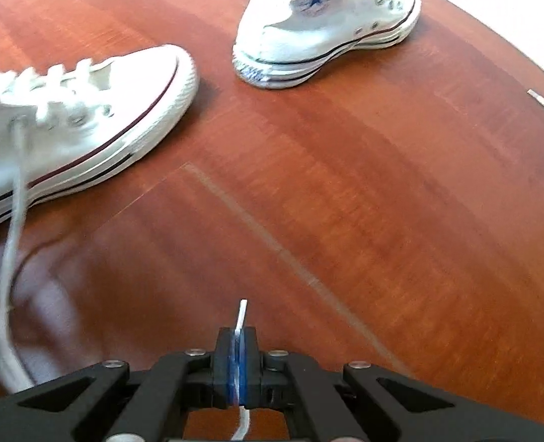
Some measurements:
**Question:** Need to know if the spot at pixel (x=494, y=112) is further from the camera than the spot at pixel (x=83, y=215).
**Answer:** Yes.

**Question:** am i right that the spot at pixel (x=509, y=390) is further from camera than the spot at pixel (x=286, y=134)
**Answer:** No.

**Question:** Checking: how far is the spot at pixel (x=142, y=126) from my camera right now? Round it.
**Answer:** Approximately 10 in.

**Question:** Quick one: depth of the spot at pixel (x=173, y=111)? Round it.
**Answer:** Approximately 10 in.

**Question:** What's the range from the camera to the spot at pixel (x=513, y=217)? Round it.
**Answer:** Approximately 11 in.

